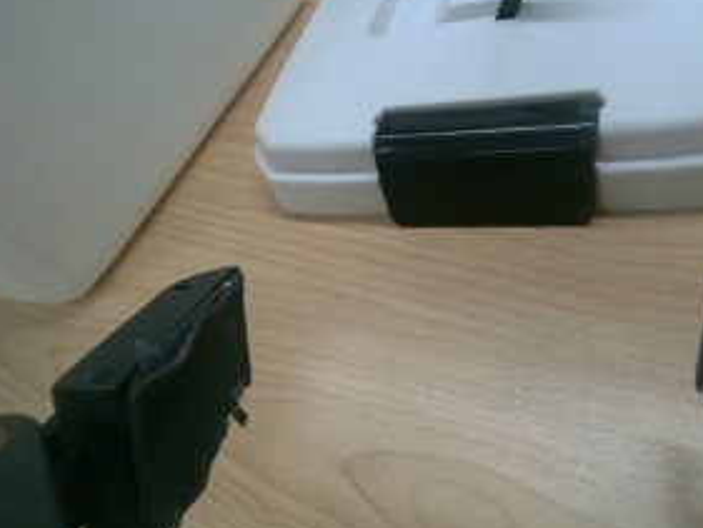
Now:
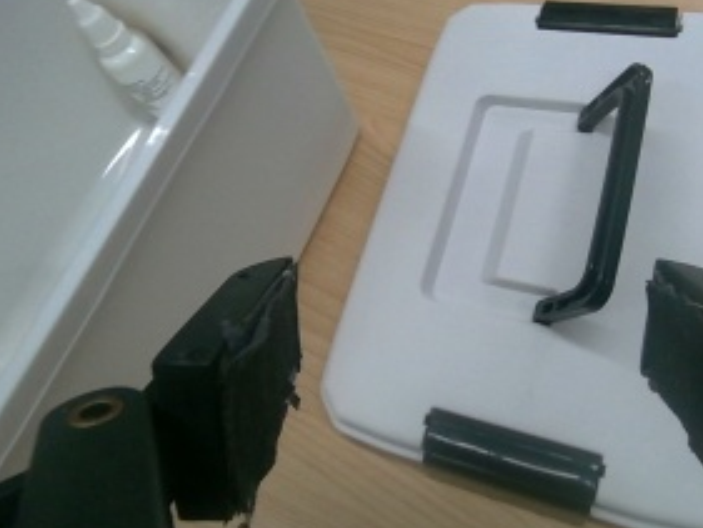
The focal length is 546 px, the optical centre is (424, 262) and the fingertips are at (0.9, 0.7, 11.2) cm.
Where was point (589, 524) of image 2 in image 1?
[600, 219]
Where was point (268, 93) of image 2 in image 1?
out of view
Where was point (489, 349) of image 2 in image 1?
[448, 52]
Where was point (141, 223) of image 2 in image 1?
out of view
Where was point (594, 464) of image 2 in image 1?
[590, 102]
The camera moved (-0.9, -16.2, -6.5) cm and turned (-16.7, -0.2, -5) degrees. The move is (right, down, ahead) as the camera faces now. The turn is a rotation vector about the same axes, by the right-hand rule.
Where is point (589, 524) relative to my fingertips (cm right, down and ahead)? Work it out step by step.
Same point in image 1: (600, 219)
Lens distortion: small
Without the rotation = (600, 219) rotated by (16.7, 0.2, 5) degrees = (624, 68)
Parallax in y = 68 - 524 = -456 px
Pixels from centre = 68 - 262 = -194 px
Depth = (focal length * move down - pixels from centre * move ahead) / parallax = (546 * (-16.2) - (-194) * (-6.5)) / (-456) = (-8845.2 - 1261) / (-456) = -10106.2 / (-456) = 22.2 cm
Right of the camera = (x - centre x) * depth / focal length = (589 - 424) * 22.2 / 546 = 6.7 cm
Down from the camera = (y - centre y) * depth / focal length = (524 - 262) * 22.2 / 546 = 10.7 cm
Offset = (right, down, depth) - fingertips = (6.7, 10.7, 22.2) - (0.9, 0.7, 11.2) = (5.8, 10.0, 11.0) cm
Between the fingers? no
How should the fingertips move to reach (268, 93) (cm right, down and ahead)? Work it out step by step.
Same point in image 1: out of view, so can't triangulate
Depth by eye: about 22.5 cm
Right of the camera = (x - centre x) * depth / focal length = (268 - 424) * 22.5 / 546 = -6.4 cm
Down from the camera = (y - centre y) * depth / focal length = (93 - 262) * 22.5 / 546 = -7.0 cm
Offset = (right, down, depth) - fingertips = (-6.4, -7.0, 22.5) - (0.9, 0.7, 11.2) = (-7.3, -7.7, 11.3) cm
Between the fingers? no
